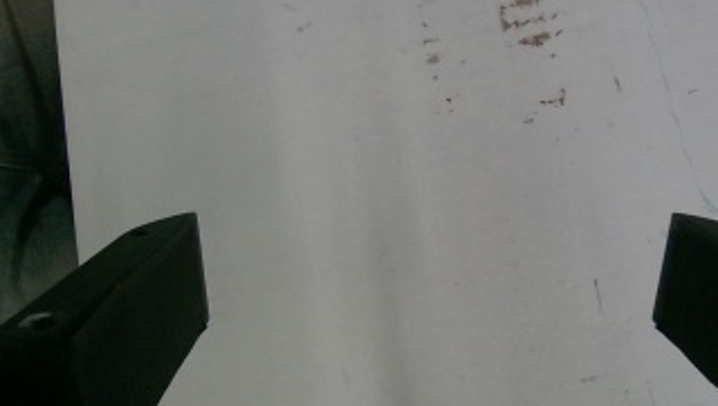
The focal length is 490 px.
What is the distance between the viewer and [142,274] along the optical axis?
0.076m

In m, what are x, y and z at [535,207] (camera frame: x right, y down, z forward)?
(0.085, 0.002, 0.231)

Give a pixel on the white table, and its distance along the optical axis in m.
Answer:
[382, 214], 0.231 m

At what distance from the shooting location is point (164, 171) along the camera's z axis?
0.777 ft

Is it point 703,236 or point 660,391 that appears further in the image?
point 660,391

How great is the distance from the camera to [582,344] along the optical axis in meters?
0.220

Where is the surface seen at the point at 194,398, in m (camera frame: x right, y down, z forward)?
(-0.073, 0.087, 0.220)

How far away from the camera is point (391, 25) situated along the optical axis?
0.247 meters

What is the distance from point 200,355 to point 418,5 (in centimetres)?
19.9

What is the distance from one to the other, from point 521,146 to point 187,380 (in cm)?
18.9

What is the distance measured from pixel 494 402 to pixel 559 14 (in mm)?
195

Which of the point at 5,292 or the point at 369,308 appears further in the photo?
the point at 5,292

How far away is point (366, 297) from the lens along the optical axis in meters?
0.226

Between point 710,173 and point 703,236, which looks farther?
point 710,173

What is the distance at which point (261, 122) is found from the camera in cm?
24.0

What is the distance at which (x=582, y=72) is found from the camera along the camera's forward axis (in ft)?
0.791

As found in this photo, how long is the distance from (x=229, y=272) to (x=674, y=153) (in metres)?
0.224

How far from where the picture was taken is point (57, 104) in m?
0.406
